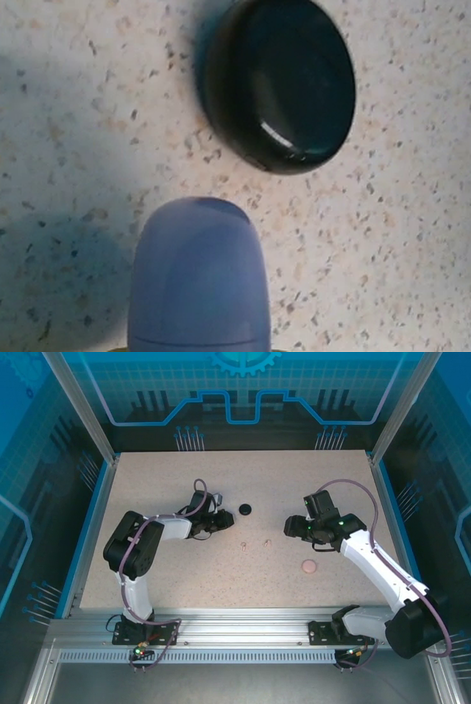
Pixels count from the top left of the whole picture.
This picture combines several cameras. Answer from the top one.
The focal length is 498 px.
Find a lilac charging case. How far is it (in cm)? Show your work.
Location: (199, 328)
Opposite edges: (127, 348), (270, 348)
Span in the image = 270 - 127 = 143 px
Real span ~ 2.1 cm
Depth = focal length * real span / span in the image = 498 * 2.1 / 143 = 7.3 cm
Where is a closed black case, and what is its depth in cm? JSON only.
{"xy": [277, 80], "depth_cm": 12.2}
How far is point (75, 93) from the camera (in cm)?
10.8
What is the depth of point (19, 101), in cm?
10.0
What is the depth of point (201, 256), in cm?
7.0
